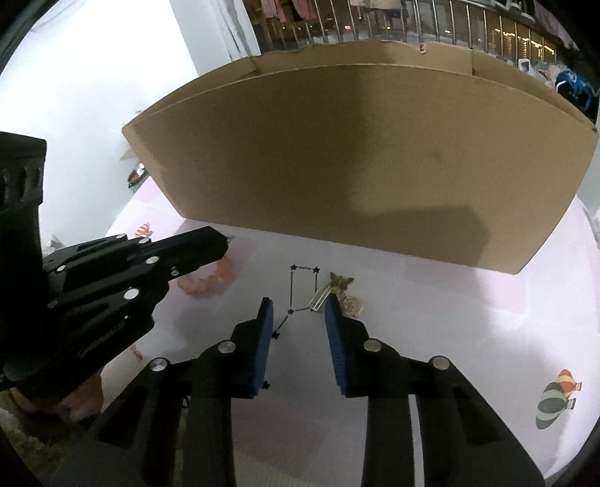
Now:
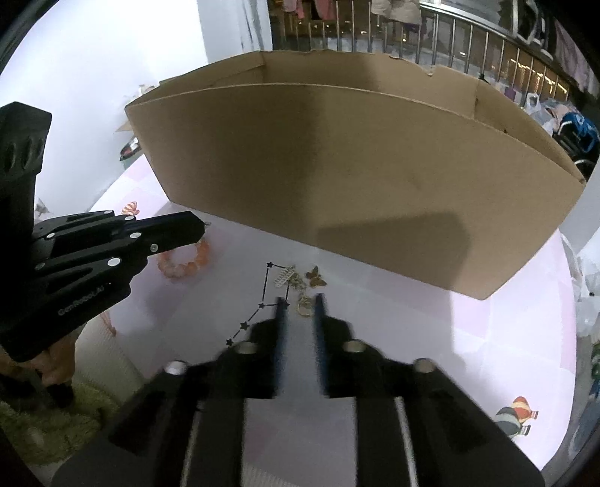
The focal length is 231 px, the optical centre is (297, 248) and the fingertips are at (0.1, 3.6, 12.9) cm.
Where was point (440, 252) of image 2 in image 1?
[470, 230]
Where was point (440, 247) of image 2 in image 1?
[469, 225]
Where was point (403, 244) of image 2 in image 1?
[432, 227]
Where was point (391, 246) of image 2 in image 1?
[420, 230]
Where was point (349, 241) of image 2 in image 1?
[377, 232]
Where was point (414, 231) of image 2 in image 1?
[441, 211]
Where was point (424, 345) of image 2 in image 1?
[467, 329]
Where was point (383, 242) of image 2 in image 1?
[411, 227]
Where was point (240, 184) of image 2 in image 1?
[252, 188]
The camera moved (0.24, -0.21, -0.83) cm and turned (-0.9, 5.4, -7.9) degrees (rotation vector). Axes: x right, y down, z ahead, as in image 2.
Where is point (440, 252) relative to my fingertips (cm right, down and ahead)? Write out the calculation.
Same point in image 1: (470, 230)
Lens distortion: too large to triangulate
Depth ≈ 11.4 cm
Right of the camera ≈ 8.2 cm
Down from the camera ≈ 0.2 cm
Offset = (right, down, depth) - fingertips = (8.2, 0.2, 11.4) - (0.1, 3.6, 12.9) = (8.1, -3.4, -1.5) cm
Between the fingers? no
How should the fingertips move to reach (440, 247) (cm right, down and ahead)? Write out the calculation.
Same point in image 1: (469, 225)
Lens distortion: too large to triangulate
Depth ≈ 11.1 cm
Right of the camera ≈ 8.0 cm
Down from the camera ≈ 0.0 cm
Offset = (right, down, depth) - fingertips = (8.0, 0.0, 11.1) - (0.1, 3.6, 12.9) = (7.9, -3.6, -1.8) cm
Between the fingers? no
